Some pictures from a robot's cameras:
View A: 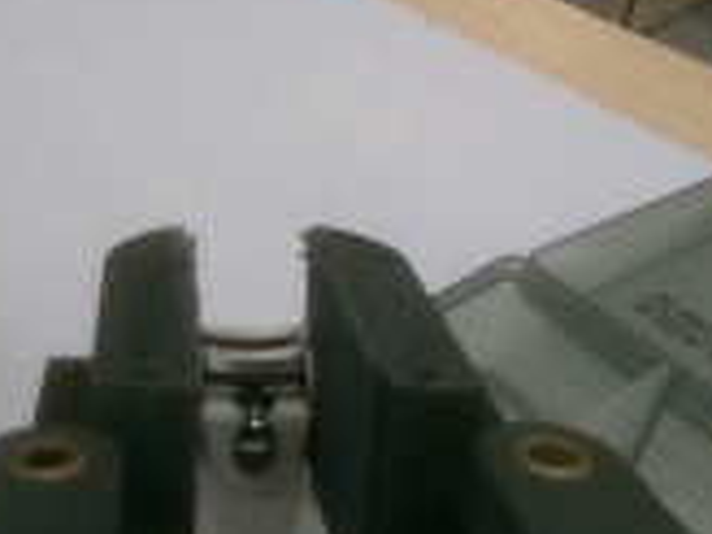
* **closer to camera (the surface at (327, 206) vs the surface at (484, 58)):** the surface at (327, 206)
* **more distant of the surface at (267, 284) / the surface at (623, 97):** the surface at (623, 97)
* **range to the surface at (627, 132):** 38.5 centimetres
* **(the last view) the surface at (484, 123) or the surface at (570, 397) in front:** the surface at (570, 397)
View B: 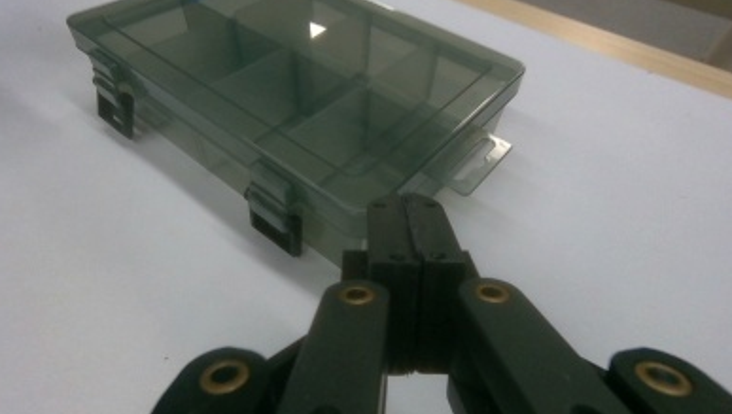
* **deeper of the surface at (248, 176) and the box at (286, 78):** the box at (286, 78)
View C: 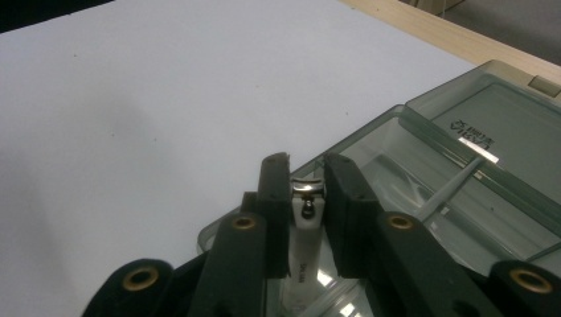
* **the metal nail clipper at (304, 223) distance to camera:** 9.0 centimetres
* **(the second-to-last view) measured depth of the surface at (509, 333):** 6.1 centimetres
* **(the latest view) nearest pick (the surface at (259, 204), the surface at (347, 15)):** the surface at (259, 204)
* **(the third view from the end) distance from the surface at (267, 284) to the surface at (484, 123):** 12.5 centimetres
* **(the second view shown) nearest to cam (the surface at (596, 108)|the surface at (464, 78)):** the surface at (464, 78)
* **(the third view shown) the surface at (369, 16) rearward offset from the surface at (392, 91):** 7.2 centimetres
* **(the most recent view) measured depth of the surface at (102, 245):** 15.7 centimetres
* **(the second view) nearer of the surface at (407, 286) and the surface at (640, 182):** the surface at (407, 286)
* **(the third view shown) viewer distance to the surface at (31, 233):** 16.2 centimetres
